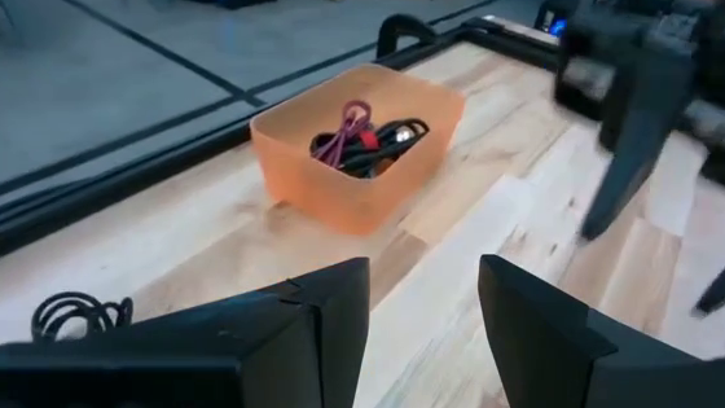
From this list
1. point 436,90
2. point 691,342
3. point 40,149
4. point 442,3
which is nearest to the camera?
point 691,342

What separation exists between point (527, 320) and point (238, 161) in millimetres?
385

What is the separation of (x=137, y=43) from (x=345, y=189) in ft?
9.780

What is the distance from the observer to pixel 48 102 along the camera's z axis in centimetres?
211.3

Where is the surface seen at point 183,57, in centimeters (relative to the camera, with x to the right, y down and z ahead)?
(-109.7, -89.9, 261.9)

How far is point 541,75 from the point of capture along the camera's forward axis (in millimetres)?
655

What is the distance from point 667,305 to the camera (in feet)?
1.060

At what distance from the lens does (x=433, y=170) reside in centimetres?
43.1

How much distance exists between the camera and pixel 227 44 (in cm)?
284.8

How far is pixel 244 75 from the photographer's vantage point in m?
2.521

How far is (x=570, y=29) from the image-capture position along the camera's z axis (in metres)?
0.200

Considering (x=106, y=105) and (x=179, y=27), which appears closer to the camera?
(x=106, y=105)

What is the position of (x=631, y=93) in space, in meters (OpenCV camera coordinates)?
(0.123, -0.051, 0.185)

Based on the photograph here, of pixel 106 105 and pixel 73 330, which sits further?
pixel 106 105

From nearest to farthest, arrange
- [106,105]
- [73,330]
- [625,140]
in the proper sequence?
[625,140], [73,330], [106,105]

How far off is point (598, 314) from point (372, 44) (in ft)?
10.539

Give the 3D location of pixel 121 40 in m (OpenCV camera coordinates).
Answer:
(-1.547, -1.048, 2.752)

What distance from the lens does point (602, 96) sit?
0.217 metres

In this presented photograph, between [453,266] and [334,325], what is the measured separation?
0.280 m

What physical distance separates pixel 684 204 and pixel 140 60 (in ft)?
9.347

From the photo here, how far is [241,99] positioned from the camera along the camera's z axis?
230.4 centimetres

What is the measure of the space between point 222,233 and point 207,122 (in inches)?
75.51

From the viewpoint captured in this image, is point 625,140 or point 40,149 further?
point 40,149
